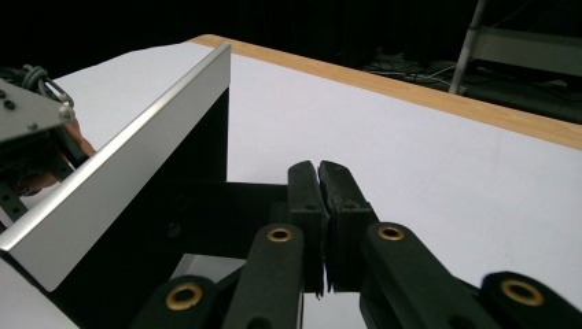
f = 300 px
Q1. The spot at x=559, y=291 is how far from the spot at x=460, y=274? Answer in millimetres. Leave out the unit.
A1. 65

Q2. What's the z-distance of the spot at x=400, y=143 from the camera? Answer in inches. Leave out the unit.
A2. 13.9

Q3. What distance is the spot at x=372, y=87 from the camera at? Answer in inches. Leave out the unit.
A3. 19.8

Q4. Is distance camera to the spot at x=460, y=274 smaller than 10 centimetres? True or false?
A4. False

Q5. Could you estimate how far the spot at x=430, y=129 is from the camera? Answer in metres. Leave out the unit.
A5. 0.371

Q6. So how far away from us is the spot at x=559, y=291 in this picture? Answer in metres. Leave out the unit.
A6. 0.214

